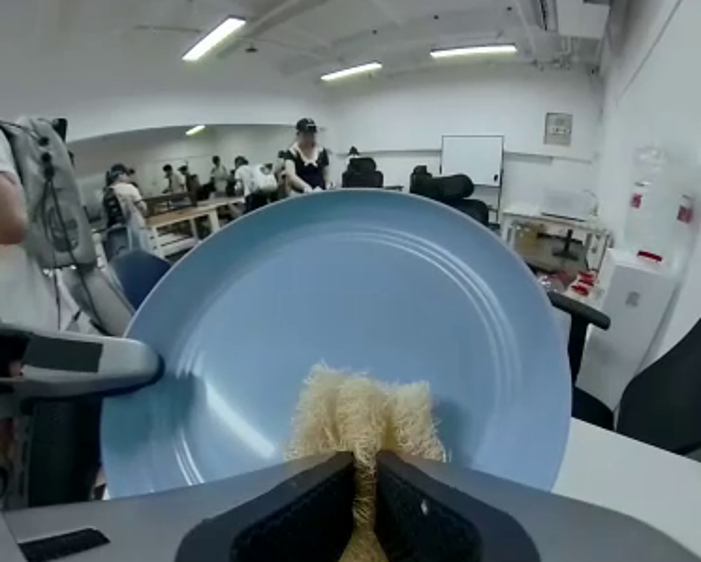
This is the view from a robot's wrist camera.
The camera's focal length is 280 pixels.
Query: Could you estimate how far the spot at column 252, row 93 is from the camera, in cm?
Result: 490.6 cm
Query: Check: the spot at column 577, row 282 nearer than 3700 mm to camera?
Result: yes
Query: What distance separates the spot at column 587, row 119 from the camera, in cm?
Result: 353.8 cm
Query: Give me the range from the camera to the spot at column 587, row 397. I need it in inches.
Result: 28.1 in
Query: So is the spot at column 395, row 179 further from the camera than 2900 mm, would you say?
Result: yes
